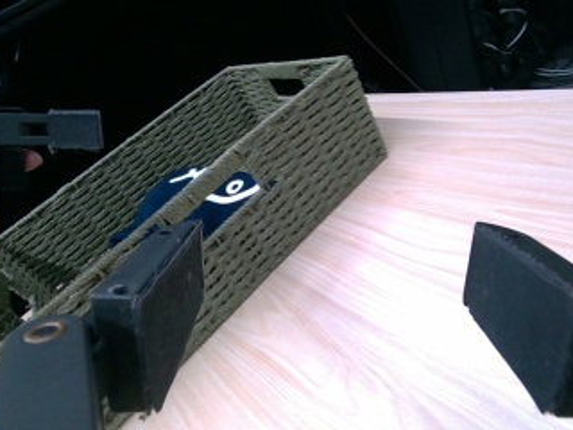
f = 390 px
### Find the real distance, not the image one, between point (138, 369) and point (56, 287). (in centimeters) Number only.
51.2

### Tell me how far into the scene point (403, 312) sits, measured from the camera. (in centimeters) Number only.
28.0

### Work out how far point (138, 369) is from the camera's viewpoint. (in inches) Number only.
2.6

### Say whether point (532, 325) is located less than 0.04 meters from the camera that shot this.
No.

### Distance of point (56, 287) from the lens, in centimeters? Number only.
49.8

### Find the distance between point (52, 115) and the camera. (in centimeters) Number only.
24.9

